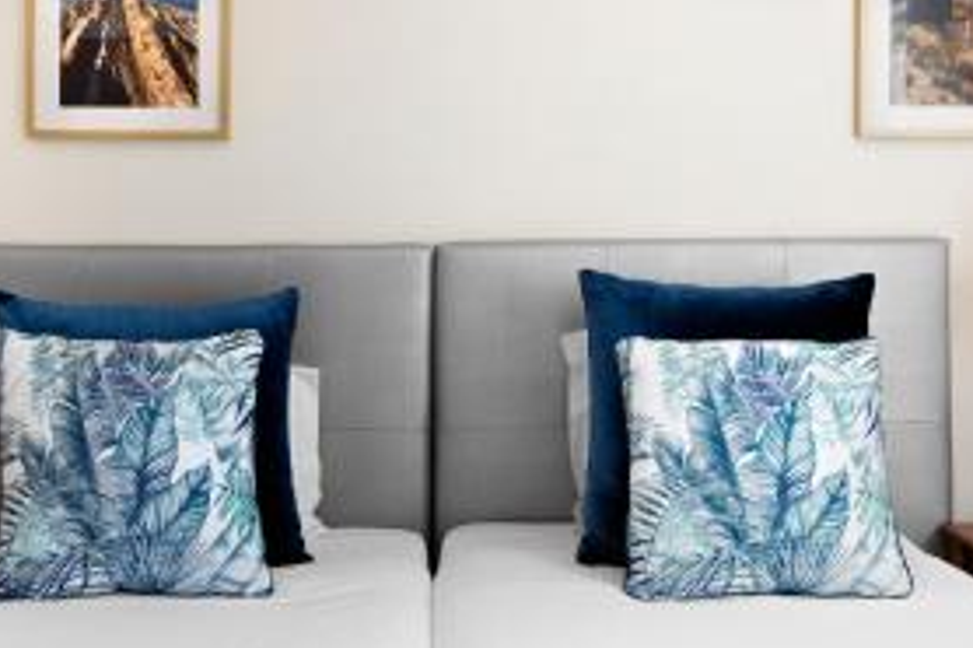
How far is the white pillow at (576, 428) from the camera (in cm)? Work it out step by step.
Opposite edges: (569, 331), (578, 505)
Actual size ≈ 35.9 cm
Size in pixels = √((578 − 569)² + (505 − 331)²) = 174 px
Focal length ≈ 1210 px
Depth = focal length × actual size / size in pixels = 1210 × 35.9 / 174 = 249.6 cm
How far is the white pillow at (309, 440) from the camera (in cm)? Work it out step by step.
Opposite edges: (303, 364), (308, 536)
Actual size ≈ 35.0 cm
Size in pixels = √((308 − 303)² + (536 − 364)²) = 172 px
Depth = focal length × actual size / size in pixels = 1210 × 35.0 / 172 = 246.2 cm
